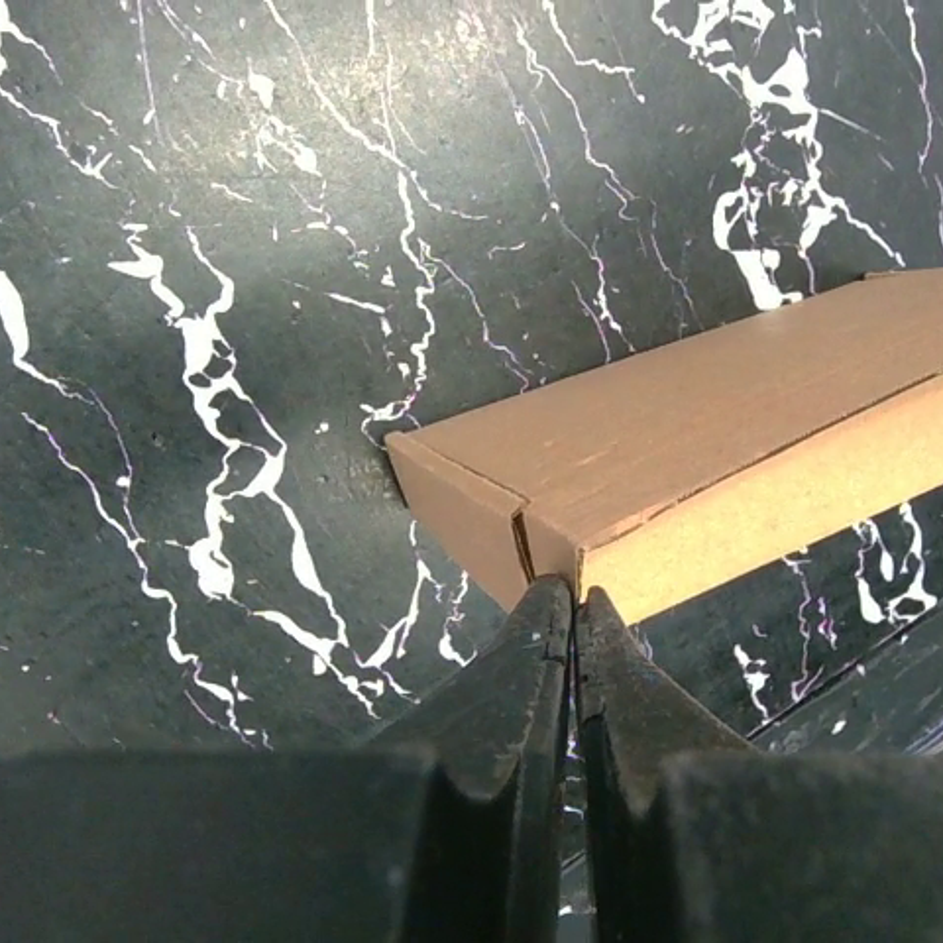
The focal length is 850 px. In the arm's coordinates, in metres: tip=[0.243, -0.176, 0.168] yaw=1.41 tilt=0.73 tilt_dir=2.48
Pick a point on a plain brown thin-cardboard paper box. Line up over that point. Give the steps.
Plain brown thin-cardboard paper box: at (649, 476)
Where the gripper would land: (474, 497)
Gap right in the image ~ 0.022 m
Gap up in the image ~ 0.013 m
Image right, in the arm's axes = (cos(yaw), sin(yaw)) = (cos(1.41), sin(1.41)) = (0.160, 0.987)
Image up, in the arm's axes = (-sin(yaw), cos(yaw)) = (-0.987, 0.160)
Move = gap right * image right + gap up * image up = 0.022 * (0.160, 0.987) + 0.013 * (-0.987, 0.160) = (-0.009, 0.024) m
Target = tip + move = (0.243, -0.176) + (-0.009, 0.024) = (0.234, -0.152) m
Distance to move = sqrt((-0.009)**2 + 0.024**2) = 0.026 m
Lined up already (within 0.02 m)? 0.026 >= 0.02, so no
